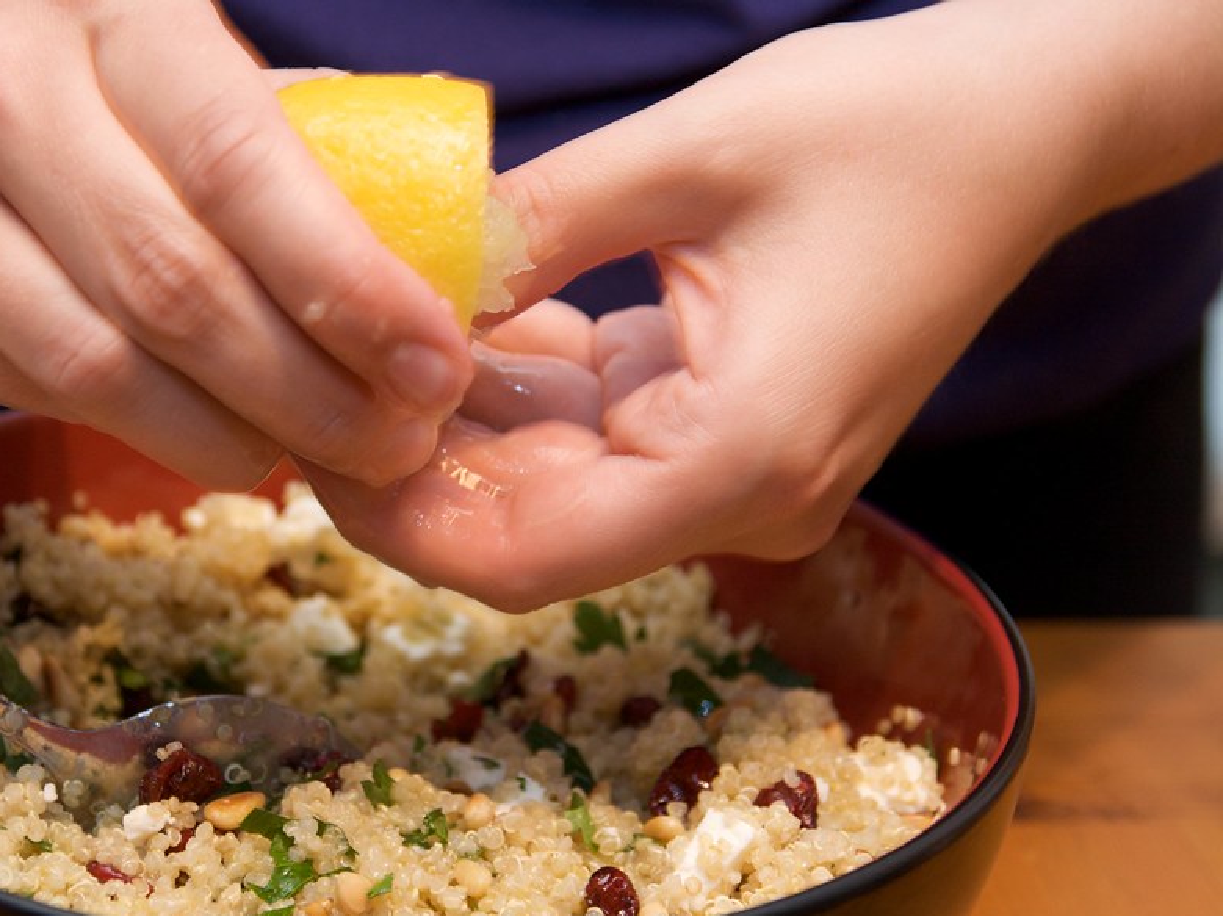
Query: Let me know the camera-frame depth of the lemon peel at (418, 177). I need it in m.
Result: 0.486 metres
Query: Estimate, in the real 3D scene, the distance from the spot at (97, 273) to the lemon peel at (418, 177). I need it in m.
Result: 0.067 metres
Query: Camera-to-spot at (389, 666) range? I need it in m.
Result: 0.629 metres
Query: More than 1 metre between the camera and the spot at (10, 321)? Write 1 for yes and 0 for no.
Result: 0
